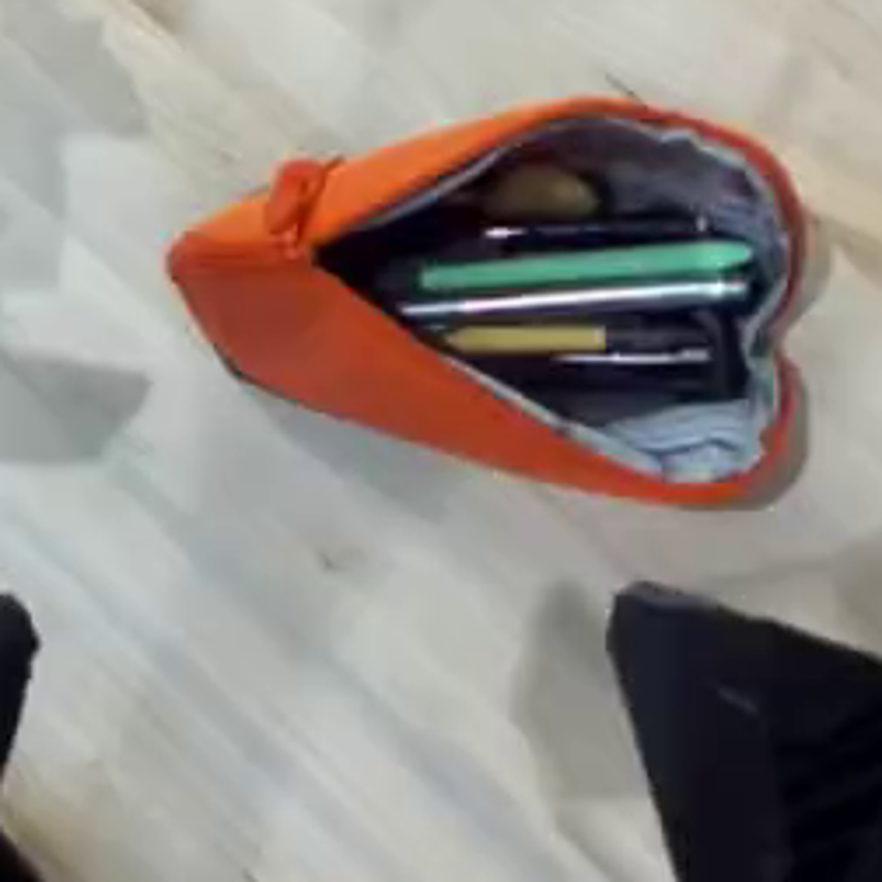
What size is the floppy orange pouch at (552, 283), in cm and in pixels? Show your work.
Real size: about 19.8 cm
Edges: (217, 217), (780, 329)
Size in pixels = sqrt((780 - 217)^2 + (329 - 217)^2) = 574 px
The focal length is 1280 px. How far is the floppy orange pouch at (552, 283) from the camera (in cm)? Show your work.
Distance = focal length * real size / size in pixels = 1280 * 19.8 / 574 = 44.2 cm
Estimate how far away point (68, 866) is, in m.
0.565
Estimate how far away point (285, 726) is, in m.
0.528
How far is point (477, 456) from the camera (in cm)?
43.8
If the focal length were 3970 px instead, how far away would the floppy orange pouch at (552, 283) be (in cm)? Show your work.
Distance = focal length * real size / size in pixels = 3970 * 19.8 / 574 = 136.9 cm
